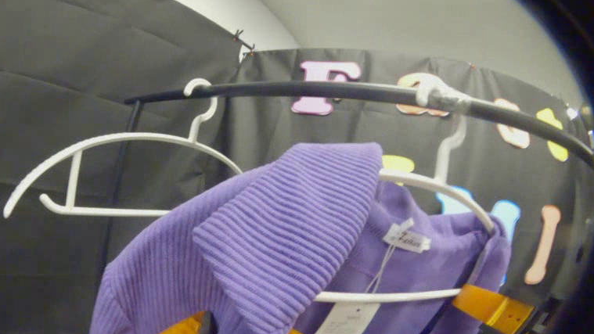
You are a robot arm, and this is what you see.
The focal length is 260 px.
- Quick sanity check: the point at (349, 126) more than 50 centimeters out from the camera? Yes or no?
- Yes.
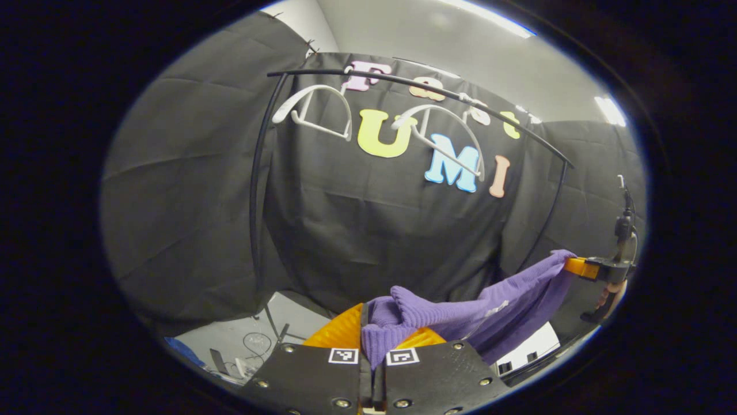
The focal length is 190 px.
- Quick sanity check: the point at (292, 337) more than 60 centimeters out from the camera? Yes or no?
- Yes.
